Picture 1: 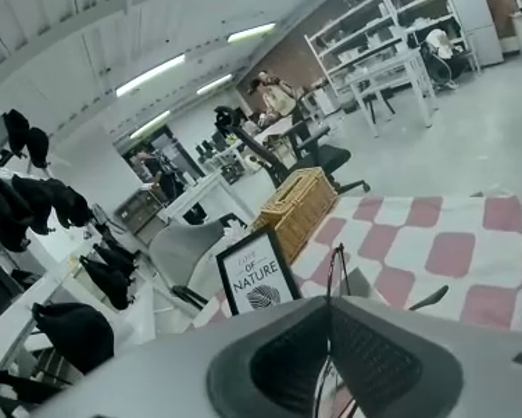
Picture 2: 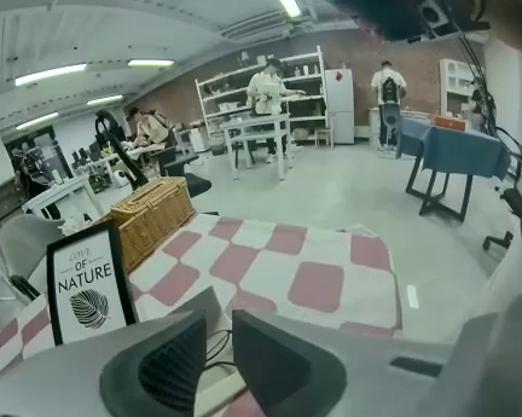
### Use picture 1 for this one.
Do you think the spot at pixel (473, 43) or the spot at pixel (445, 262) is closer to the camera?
spot at pixel (445, 262)

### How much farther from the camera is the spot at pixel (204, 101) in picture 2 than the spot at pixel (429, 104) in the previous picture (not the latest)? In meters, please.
2.31

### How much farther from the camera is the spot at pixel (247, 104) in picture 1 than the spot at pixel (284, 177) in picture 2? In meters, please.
3.39

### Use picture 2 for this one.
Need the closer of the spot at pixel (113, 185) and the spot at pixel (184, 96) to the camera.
spot at pixel (113, 185)

